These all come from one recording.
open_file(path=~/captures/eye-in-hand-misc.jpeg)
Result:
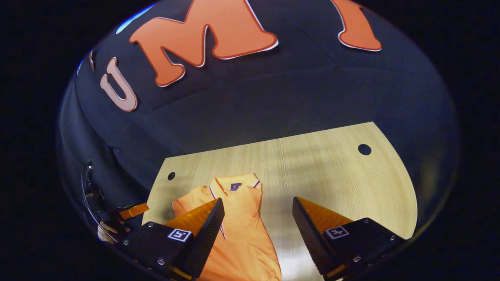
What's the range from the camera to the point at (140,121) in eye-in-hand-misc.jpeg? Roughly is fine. 46 centimetres.
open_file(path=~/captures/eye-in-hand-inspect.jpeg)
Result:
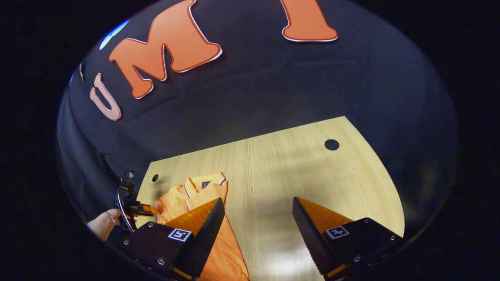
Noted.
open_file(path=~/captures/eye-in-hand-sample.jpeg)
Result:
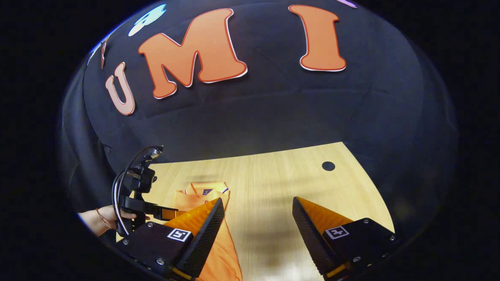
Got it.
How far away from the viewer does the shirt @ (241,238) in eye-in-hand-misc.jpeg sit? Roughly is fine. 29 centimetres.
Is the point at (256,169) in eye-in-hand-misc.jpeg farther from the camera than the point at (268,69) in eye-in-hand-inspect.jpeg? Yep.
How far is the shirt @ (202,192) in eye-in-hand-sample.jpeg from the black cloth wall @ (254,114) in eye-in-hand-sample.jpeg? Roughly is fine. 38 centimetres.
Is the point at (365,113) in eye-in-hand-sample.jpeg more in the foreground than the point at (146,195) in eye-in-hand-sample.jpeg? Yep.
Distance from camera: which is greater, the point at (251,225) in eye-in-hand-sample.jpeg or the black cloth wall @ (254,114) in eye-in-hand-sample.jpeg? The black cloth wall @ (254,114) in eye-in-hand-sample.jpeg.
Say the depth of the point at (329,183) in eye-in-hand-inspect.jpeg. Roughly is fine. 32 centimetres.
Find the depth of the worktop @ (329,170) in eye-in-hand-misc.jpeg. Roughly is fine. 37 centimetres.
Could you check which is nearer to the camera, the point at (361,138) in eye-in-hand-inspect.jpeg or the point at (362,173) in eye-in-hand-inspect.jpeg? The point at (362,173) in eye-in-hand-inspect.jpeg.
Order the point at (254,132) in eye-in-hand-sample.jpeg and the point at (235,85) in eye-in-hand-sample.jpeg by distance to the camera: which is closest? The point at (235,85) in eye-in-hand-sample.jpeg.
